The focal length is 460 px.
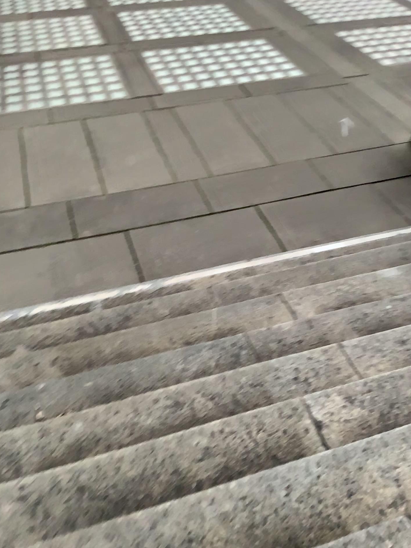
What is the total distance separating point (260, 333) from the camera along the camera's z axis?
2.78 m

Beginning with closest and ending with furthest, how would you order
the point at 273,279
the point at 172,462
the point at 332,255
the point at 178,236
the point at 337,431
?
the point at 172,462
the point at 337,431
the point at 273,279
the point at 332,255
the point at 178,236

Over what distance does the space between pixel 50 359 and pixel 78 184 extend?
253 cm

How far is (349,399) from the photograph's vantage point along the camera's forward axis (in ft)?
6.86

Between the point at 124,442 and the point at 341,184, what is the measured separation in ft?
12.7

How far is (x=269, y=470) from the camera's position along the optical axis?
1726 mm

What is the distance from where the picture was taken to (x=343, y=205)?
4.64 meters

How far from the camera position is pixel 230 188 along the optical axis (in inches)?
192

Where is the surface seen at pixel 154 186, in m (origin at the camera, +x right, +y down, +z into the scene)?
(-0.54, -0.93, 4.86)

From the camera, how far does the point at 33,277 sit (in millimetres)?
3819

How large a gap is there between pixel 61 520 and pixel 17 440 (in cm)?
53

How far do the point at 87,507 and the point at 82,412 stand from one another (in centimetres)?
51

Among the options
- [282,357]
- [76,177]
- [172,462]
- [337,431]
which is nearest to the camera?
[172,462]

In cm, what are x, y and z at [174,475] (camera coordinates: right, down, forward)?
(-12, 79, 182)

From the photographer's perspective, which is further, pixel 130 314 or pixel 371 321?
pixel 130 314

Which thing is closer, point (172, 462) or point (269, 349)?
point (172, 462)

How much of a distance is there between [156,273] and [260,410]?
2016 millimetres

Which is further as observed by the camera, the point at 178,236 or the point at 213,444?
the point at 178,236

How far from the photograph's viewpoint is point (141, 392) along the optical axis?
233 centimetres

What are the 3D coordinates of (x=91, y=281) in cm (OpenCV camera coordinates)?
(-94, 6, 379)

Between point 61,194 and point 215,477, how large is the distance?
357 centimetres

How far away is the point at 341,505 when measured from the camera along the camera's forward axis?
1.62m

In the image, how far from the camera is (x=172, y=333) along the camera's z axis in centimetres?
290
